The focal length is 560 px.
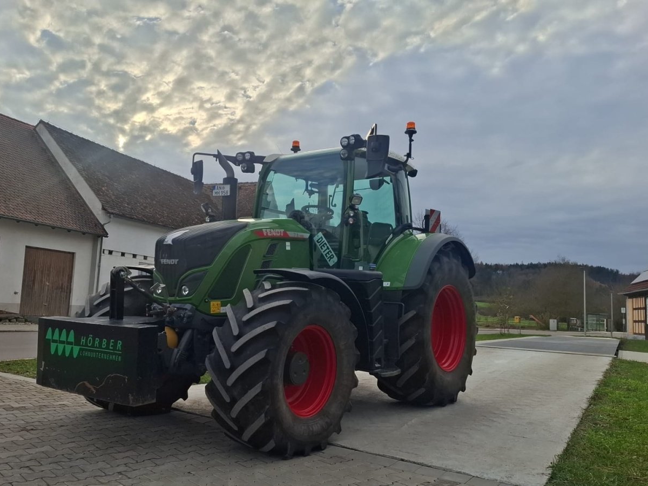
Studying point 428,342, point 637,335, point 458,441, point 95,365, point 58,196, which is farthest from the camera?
point 637,335

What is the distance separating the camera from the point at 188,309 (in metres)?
4.21

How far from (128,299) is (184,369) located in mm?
1162

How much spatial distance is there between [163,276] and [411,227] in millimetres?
3159

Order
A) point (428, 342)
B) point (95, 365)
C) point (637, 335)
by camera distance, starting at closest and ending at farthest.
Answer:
1. point (95, 365)
2. point (428, 342)
3. point (637, 335)

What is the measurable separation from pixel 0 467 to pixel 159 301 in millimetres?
1622

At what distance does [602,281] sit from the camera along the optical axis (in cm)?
7578

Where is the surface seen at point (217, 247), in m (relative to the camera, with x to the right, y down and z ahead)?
(-0.85, 0.04, 4.41)

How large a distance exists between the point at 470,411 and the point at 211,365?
335cm

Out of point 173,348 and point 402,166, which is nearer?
point 173,348

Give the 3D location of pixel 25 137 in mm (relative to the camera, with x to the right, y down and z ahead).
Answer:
(-11662, -4100, 21149)

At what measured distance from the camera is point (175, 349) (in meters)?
4.03

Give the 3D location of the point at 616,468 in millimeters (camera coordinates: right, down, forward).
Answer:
(1984, 1535, 3916)

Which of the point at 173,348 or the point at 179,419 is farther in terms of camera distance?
the point at 179,419

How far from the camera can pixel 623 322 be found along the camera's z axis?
6118 cm

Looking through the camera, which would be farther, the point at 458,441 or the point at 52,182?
the point at 52,182

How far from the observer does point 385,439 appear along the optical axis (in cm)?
458

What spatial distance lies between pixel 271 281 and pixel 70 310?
57.9 ft

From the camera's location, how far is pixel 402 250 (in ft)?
19.7

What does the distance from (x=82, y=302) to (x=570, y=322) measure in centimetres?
4965

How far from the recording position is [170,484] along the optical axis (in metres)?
3.25

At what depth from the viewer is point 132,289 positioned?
490cm

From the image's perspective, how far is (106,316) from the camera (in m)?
4.54
